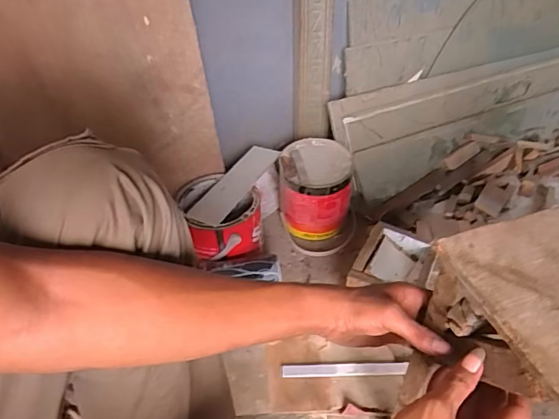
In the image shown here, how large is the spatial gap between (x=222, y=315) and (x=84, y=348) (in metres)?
0.10

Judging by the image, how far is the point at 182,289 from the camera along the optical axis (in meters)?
0.36

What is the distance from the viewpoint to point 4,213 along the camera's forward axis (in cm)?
34.0

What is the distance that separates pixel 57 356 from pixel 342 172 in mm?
680

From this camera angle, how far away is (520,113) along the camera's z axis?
1.17m

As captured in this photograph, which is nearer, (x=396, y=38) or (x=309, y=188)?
(x=309, y=188)

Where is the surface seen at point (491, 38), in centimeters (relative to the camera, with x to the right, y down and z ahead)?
(53.8, -43.4, 111.0)

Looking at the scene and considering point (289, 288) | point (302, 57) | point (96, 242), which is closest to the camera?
point (96, 242)

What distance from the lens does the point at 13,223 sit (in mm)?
338

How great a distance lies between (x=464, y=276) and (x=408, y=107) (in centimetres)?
76.8

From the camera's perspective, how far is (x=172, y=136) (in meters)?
0.84

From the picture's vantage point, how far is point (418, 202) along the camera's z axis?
39.13 inches

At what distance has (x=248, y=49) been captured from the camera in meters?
0.94

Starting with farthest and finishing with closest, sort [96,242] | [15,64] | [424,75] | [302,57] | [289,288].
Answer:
[424,75]
[302,57]
[15,64]
[289,288]
[96,242]

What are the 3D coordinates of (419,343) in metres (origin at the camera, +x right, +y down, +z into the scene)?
(0.126, 0.119, 0.402)

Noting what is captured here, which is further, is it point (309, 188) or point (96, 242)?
point (309, 188)

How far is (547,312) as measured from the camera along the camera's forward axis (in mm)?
319

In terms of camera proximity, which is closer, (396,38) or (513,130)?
(396,38)

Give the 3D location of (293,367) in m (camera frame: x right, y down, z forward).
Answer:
(0.024, 0.251, 0.732)

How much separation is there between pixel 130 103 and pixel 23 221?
492 millimetres

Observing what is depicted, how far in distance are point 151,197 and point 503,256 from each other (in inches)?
11.47

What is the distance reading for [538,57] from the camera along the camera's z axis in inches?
46.78

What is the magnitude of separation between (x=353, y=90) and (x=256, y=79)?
0.705 ft
